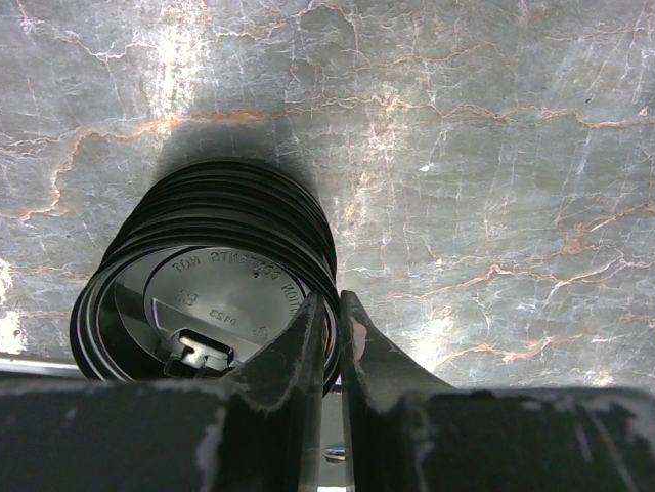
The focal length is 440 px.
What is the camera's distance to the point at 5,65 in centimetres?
16.8

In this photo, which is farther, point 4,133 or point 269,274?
point 4,133

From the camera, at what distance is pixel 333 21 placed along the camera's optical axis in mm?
171

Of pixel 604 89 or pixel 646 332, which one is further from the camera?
pixel 646 332

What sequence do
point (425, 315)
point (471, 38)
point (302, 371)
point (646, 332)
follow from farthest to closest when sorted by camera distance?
1. point (646, 332)
2. point (425, 315)
3. point (471, 38)
4. point (302, 371)

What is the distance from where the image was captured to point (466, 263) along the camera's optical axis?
0.809 feet

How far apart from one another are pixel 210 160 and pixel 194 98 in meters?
0.026

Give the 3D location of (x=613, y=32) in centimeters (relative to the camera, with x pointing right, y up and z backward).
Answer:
(12.1, 9.0, -18.2)

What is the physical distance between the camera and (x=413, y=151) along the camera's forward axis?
0.672 feet

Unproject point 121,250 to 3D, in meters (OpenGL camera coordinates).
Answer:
(-0.066, -0.001, -0.143)

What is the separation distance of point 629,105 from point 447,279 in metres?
0.122

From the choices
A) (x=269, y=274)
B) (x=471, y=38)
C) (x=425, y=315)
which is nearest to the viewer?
(x=269, y=274)

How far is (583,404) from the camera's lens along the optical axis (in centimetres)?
3.2

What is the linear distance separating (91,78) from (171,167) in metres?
0.045

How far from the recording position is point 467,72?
187 mm

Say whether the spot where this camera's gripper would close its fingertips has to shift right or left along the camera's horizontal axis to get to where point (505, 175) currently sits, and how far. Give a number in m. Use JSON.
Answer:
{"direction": "right", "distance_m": 0.087}

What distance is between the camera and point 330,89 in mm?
185

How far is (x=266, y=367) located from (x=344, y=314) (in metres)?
0.040

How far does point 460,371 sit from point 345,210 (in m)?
0.155

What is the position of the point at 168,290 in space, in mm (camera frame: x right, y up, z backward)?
(-59, -16, -164)

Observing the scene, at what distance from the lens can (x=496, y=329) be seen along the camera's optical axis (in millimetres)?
280

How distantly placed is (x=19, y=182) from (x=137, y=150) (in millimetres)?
55

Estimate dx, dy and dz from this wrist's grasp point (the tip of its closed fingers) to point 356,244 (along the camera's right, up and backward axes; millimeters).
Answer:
(14, 20, -82)

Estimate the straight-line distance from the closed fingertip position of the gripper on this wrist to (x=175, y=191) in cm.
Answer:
7.1

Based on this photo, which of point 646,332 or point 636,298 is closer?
point 636,298

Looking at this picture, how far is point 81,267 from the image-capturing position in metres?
0.223

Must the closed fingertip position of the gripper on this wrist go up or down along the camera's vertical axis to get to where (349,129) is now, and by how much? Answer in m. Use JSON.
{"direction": "up", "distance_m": 0.071}
